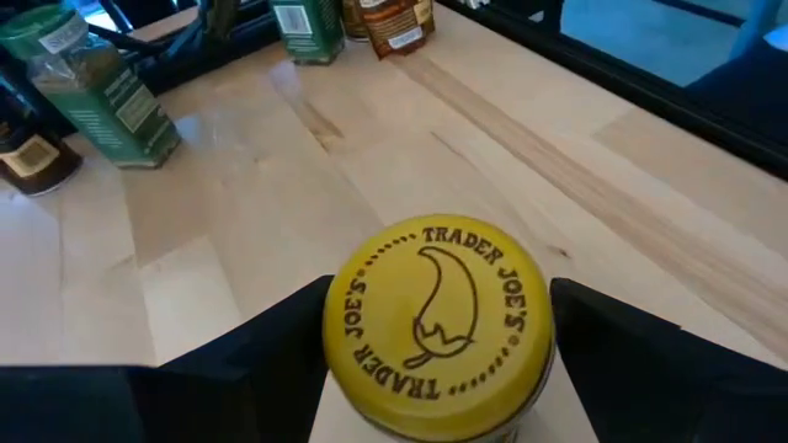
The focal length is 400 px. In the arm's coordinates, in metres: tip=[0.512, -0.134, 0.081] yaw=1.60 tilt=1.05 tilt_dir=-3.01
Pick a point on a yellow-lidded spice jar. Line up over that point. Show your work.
Yellow-lidded spice jar: at (437, 325)
Going straight down, the gripper lands at: (434, 295)
Offset right in the image ≈ 0.002 m
Offset up in the image ≈ -0.021 m
Image right, in the arm's axes = (cos(yaw), sin(yaw)) = (cos(1.60), sin(1.60)) = (-0.029, 1.000)
Image up, in the arm's axes = (-sin(yaw), cos(yaw)) = (-1.000, -0.029)
Move = offset right · image right + offset up · image up = 0.002 · (-0.029, 1.000) + (-0.021) · (-1.000, -0.029) = (0.021, 0.003) m
Target = tip + move = (0.512, -0.134) + (0.021, 0.003) = (0.533, -0.131) m
Length of the move = √(0.021² + 0.003²) = 0.021 m
Lined up already (within 0.02 m)? 0.021 ≥ 0.02, so no
